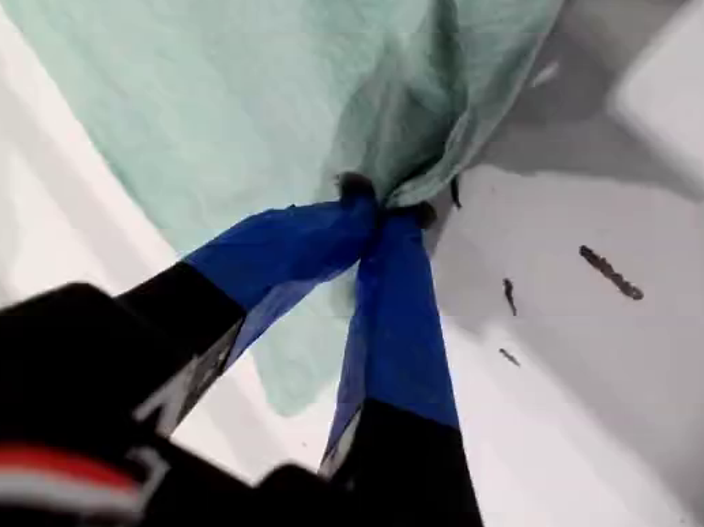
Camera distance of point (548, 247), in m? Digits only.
0.165
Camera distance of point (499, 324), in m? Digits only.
0.183
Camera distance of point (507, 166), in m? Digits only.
0.166
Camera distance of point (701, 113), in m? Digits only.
0.135
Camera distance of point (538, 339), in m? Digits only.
0.176
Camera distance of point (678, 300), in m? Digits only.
0.150
